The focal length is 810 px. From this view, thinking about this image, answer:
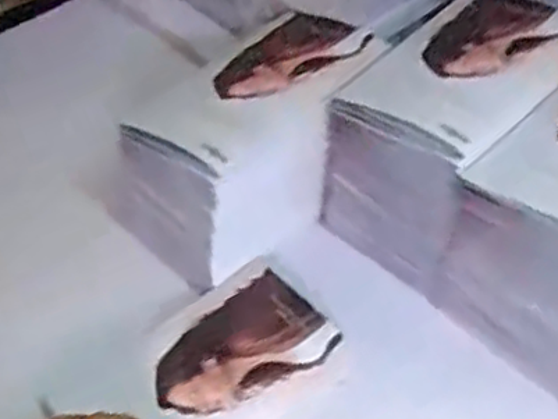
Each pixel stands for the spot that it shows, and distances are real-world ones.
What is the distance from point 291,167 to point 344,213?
0.057 meters

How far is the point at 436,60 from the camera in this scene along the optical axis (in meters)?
0.561

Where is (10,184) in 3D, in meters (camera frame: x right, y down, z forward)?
(-0.224, -0.021, 0.666)

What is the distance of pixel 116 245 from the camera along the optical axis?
0.661m

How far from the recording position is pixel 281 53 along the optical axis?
1.909ft

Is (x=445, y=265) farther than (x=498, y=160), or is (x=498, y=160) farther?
(x=445, y=265)

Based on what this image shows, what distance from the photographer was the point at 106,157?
0.630 metres

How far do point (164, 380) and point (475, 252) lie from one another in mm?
217

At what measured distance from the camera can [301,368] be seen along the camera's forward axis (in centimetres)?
54.1

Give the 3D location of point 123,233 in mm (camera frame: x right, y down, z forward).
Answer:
(-127, 19, 657)

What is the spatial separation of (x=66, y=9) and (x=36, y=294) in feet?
1.104

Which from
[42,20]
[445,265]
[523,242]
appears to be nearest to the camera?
[523,242]

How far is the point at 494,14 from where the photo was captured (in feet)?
1.930

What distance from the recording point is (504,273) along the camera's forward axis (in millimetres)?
529

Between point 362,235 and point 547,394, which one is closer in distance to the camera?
point 547,394

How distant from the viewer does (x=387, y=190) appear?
58.3 cm

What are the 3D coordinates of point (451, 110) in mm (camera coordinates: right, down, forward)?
(111, -65, 531)

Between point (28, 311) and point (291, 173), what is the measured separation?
0.257 metres

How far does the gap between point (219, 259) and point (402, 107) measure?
199 mm

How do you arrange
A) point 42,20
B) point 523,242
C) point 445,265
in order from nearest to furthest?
point 523,242 → point 445,265 → point 42,20

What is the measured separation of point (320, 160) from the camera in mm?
597

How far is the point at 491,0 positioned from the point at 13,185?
40.9 centimetres
